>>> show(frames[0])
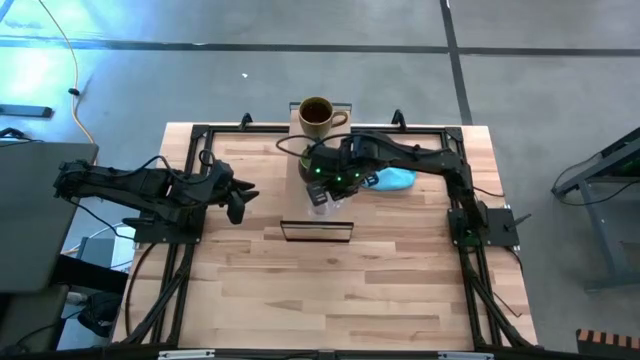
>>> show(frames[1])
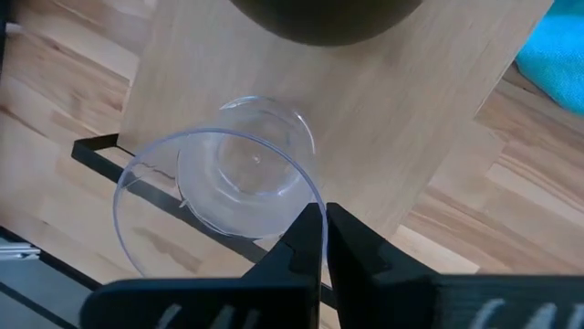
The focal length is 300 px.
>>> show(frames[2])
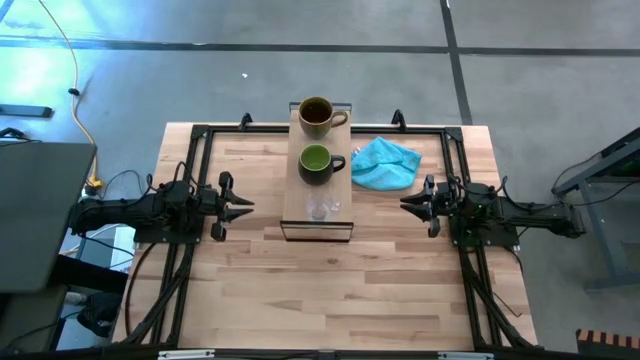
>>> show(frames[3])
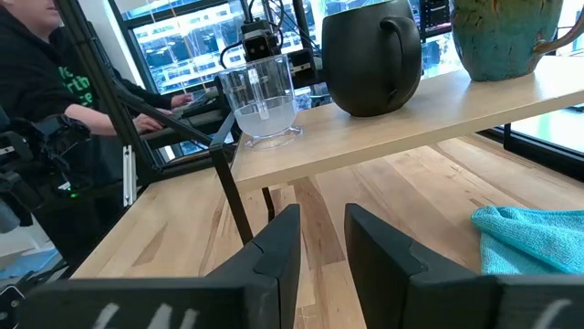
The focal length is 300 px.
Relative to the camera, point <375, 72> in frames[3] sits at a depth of 28 centimetres.
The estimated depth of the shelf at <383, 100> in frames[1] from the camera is 17 centimetres.
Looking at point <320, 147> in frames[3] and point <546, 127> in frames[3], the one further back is point <546, 127> in frames[3].
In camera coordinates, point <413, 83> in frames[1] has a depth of 16 centimetres.
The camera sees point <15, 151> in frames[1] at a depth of 43 centimetres.
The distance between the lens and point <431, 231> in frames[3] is 35 centimetres.
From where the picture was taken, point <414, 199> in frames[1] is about 18 centimetres away.
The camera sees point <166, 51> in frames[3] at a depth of 343 centimetres.
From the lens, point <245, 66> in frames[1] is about 18 centimetres away.
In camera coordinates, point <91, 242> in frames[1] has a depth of 44 centimetres.
